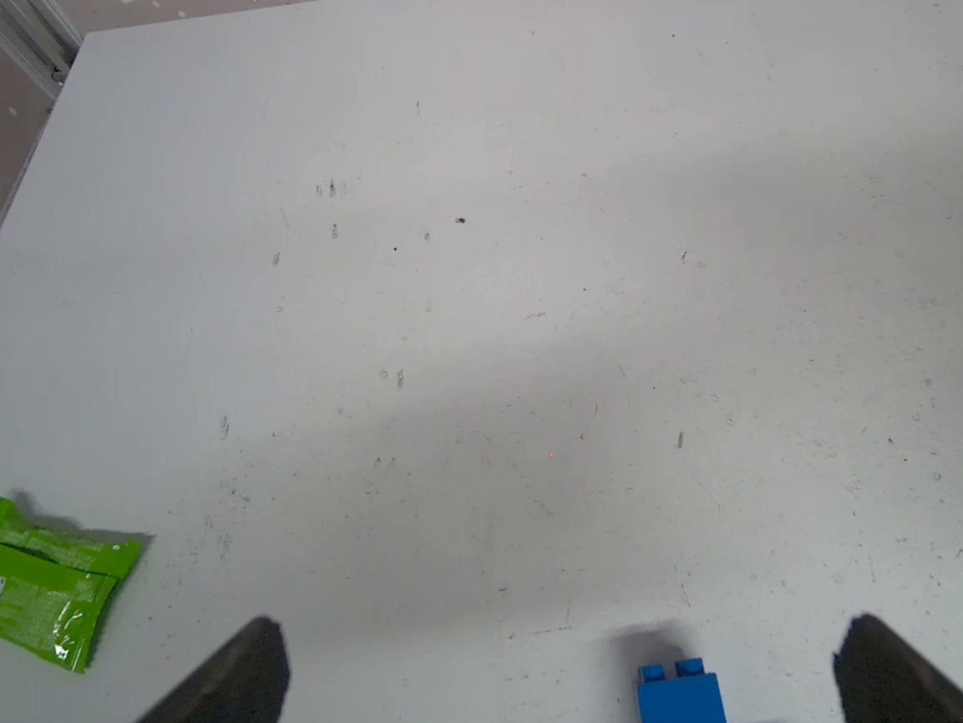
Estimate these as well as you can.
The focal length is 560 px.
(1) how much to nudge the hand left or right for the green packet
1) right by 24.8 cm
2) left by 24.8 cm
Solution: 2
(2) By how much should the gripper move forward to bring its tips level with the green packet?
1) 12.3 cm
2) 8.7 cm
Solution: 1
